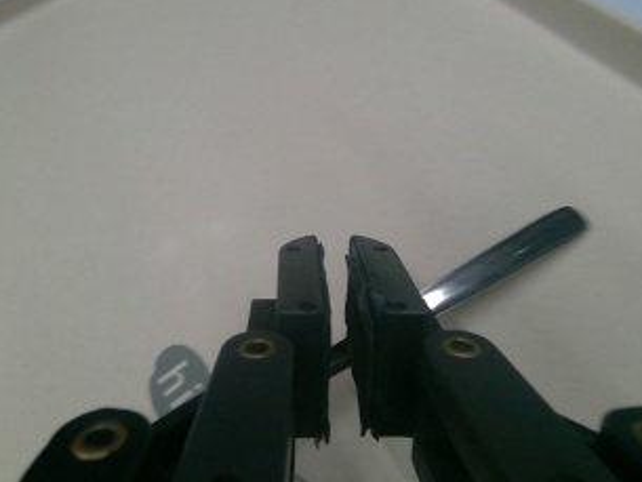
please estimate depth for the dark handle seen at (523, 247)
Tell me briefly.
Looks like 14 cm.
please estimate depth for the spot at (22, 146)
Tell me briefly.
Looks like 20 cm.
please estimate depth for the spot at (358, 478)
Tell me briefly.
Looks like 11 cm.
